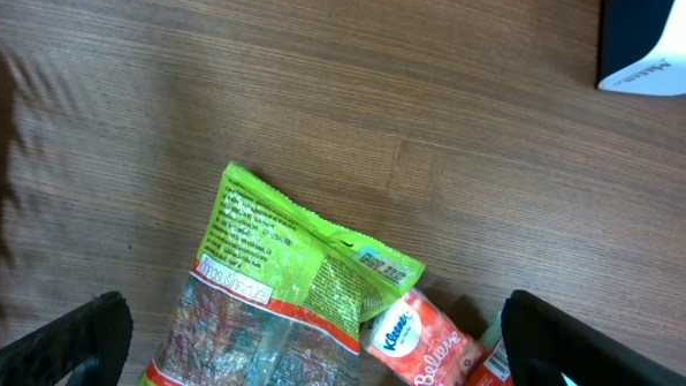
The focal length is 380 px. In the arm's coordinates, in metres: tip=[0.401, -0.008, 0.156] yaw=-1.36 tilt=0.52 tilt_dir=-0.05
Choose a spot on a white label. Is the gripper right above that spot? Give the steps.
White label: pixel (229, 278)
Spot straight below the gripper: (284, 245)
Gap right in the picture: about -0.031 m
Gap up in the picture: about -0.020 m
Picture right, in the arm's axes = (cos(yaw), sin(yaw)) = (cos(-1.36), sin(-1.36)) = (0.209, -0.978)
Picture up, in the arm's axes = (-sin(yaw), cos(yaw)) = (0.978, 0.209)
Move = gap right * picture right + gap up * picture up = -0.031 * (0.209, -0.978) + (-0.020) * (0.978, 0.209) = (-0.026, 0.026) m
New position = tip + move = (0.401, -0.008) + (-0.026, 0.026) = (0.375, 0.018) m
Length of the move = sqrt((-0.026)^2 + 0.026^2) = 0.037 m
Lined up (within 0.02 m)? 0.037 >= 0.02, so no
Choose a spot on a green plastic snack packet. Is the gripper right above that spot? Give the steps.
Green plastic snack packet: pixel (296, 277)
Spot straight below the gripper: (284, 245)
Gap right in the picture: about 0.008 m
Gap up in the picture: about -0.018 m
Picture right, in the arm's axes = (cos(yaw), sin(yaw)) = (cos(-1.36), sin(-1.36)) = (0.209, -0.978)
Picture up, in the arm's axes = (-sin(yaw), cos(yaw)) = (0.978, 0.209)
Move = gap right * picture right + gap up * picture up = 0.008 * (0.209, -0.978) + (-0.018) * (0.978, 0.209) = (-0.016, -0.012) m
New position = tip + move = (0.401, -0.008) + (-0.016, -0.012) = (0.385, -0.020) m
Length of the move = sqrt((-0.016)^2 + (-0.012)^2) = 0.02000 m
Lined up (within 0.02 m)? 0.02000 >= 0.02, so no
